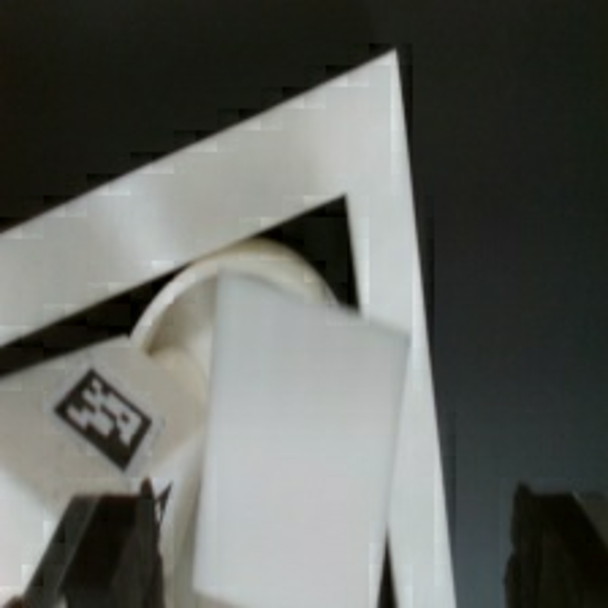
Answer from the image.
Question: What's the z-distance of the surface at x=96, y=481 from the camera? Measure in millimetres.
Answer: approximately 102 millimetres

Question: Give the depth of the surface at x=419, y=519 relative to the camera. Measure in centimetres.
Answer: approximately 15.3 centimetres

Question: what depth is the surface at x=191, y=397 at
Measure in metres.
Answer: approximately 0.150 metres

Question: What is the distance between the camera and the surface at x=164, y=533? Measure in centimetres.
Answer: approximately 13.3 centimetres

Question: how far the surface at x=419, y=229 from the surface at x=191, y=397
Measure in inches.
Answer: approximately 3.7 inches

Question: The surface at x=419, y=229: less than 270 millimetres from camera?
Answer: yes

